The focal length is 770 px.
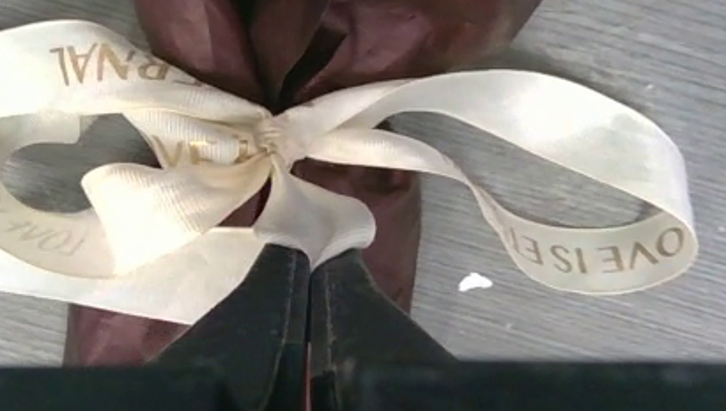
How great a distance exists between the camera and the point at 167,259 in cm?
21.5

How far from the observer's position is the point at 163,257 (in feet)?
0.70

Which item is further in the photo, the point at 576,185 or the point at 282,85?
the point at 576,185

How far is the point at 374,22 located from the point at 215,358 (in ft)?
0.42

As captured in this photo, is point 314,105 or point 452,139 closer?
point 314,105

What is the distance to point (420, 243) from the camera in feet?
0.83

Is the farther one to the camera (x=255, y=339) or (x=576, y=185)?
(x=576, y=185)

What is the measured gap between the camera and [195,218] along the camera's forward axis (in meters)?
0.20

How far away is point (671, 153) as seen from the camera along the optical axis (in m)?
0.23

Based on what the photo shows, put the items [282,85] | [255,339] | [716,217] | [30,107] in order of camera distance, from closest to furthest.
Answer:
[255,339], [282,85], [30,107], [716,217]

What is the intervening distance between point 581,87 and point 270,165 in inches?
3.61

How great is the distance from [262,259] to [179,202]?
85 millimetres

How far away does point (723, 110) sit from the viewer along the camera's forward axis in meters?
0.23

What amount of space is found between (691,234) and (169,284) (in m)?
0.15

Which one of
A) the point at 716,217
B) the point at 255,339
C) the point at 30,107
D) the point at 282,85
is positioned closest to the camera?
the point at 255,339

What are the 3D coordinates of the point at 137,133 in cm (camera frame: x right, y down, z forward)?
(-7.2, -2.3, 23.9)

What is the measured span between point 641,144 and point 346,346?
6.49 inches

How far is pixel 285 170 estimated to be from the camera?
199mm

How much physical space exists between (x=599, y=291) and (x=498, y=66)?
7.9 centimetres

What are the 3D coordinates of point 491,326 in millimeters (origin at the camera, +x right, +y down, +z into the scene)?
(43, 40, 262)

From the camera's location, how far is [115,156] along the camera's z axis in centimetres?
24.2

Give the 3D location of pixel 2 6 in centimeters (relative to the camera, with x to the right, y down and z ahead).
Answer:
(-11.1, -6.1, 22.6)

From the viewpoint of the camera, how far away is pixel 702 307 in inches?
10.15
